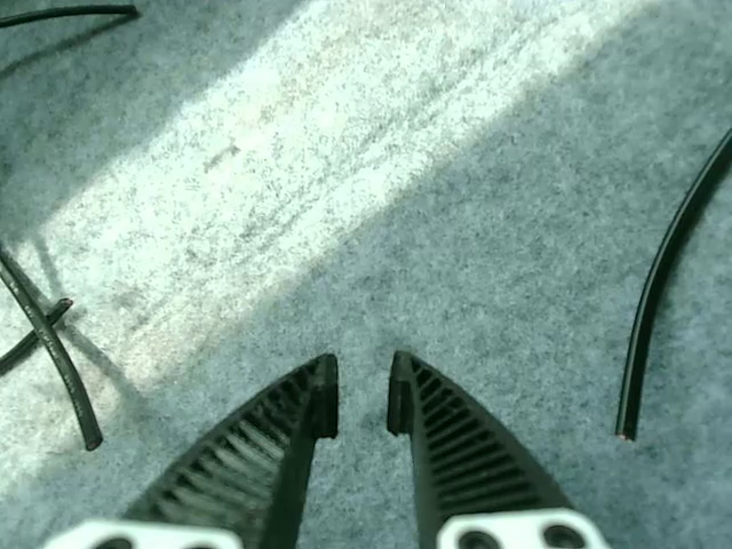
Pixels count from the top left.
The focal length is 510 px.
Identify whichever of the point at (x=247, y=528) and the point at (x=120, y=459) lies farther from the camera.
Answer:
Looks like the point at (x=120, y=459).
Identify whichever of the point at (x=333, y=57) and the point at (x=675, y=243) lies farther from the camera.
Answer:
Looks like the point at (x=333, y=57).
Identify whichever of the point at (x=627, y=462) and the point at (x=100, y=407) lies farther from the camera.
Answer:
Looks like the point at (x=100, y=407).
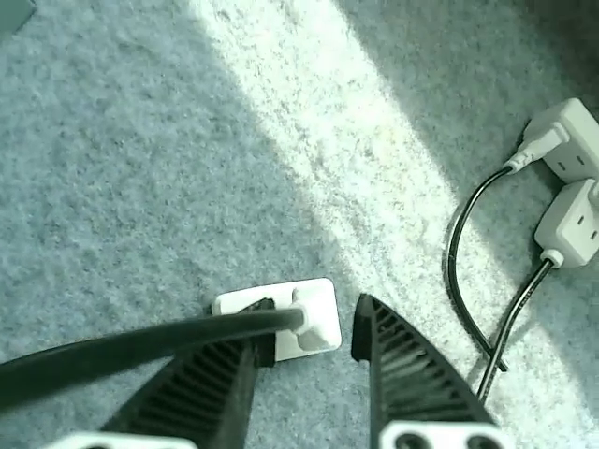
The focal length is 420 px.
Identify whichever of the point at (x=427, y=225) and the point at (x=273, y=257) lies farther from the camera.
Answer:
Looks like the point at (x=427, y=225).
Identify whichever of the point at (x=492, y=238) and the point at (x=543, y=23) lies farther from the camera.
Answer:
Looks like the point at (x=543, y=23).
Identify whichever of the point at (x=508, y=197) and the point at (x=143, y=222) lies farther from the camera.
Answer:
Looks like the point at (x=508, y=197).
